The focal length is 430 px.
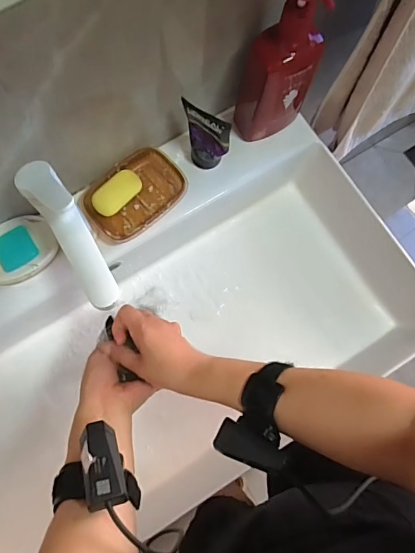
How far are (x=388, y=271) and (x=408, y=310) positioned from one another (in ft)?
0.227

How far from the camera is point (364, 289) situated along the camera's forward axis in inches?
28.76

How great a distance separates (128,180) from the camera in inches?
24.97

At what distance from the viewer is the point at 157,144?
0.655 meters

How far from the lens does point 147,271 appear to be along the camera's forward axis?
725 mm

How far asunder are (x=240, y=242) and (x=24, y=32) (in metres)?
0.468

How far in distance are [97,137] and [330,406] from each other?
428 mm

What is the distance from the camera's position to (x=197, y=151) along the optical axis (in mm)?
631

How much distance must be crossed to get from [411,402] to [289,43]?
424 millimetres

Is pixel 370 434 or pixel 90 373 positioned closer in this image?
pixel 370 434

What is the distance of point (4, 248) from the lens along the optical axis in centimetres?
59.4

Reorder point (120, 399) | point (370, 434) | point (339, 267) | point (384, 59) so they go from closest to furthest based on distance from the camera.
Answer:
1. point (370, 434)
2. point (120, 399)
3. point (384, 59)
4. point (339, 267)

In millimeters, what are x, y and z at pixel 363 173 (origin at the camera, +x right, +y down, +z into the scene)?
(604, -399, 1666)

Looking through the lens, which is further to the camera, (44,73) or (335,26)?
(335,26)

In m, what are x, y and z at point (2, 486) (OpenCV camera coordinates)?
(-0.314, 0.323, 0.652)

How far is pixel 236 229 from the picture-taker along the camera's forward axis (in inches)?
29.47

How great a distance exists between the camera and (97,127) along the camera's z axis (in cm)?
53.9

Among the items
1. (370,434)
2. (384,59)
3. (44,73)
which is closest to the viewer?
(370,434)

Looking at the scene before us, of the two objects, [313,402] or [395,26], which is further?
[395,26]

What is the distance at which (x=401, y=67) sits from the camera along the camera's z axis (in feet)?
2.008

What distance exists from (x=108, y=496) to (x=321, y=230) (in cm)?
54.9

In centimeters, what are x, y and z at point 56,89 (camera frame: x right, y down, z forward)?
(-15.6, -19.2, 43.5)

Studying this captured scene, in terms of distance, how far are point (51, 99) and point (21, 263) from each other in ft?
0.793
